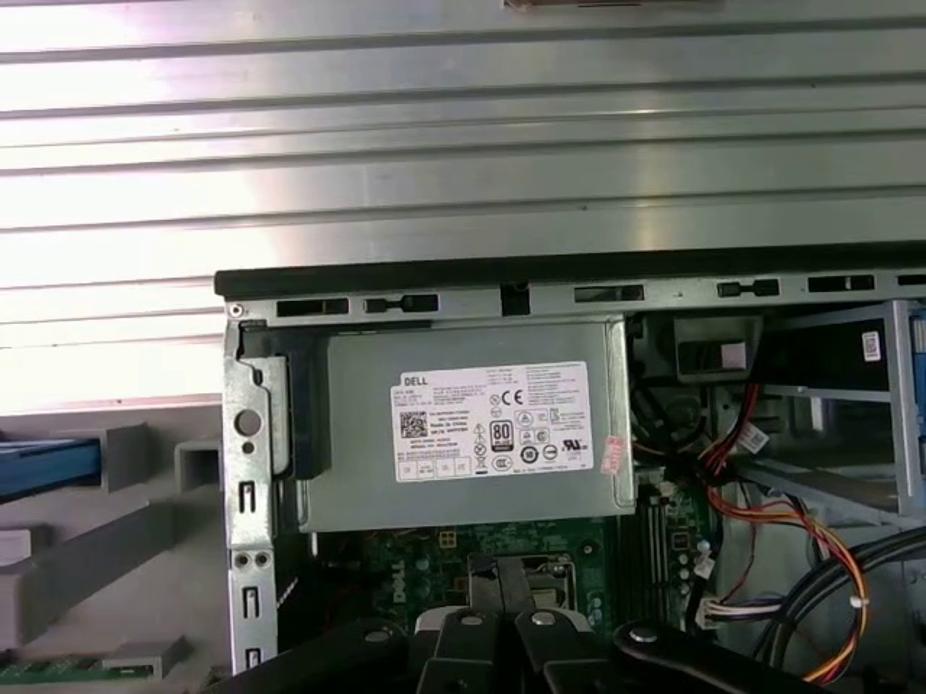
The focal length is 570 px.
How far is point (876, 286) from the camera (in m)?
0.219
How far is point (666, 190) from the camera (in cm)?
39.0
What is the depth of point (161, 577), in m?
0.367
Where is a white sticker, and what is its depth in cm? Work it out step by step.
Pixel: (497, 420)
Endpoints: (394, 428), (589, 415)
Apparent span = √((589 − 394)² + (428 − 415)²) = 195 px
True span ≈ 7.6 cm
Distance from the camera = focal length × true span / apparent span = 570 × 7.6 / 195 = 22.2 cm
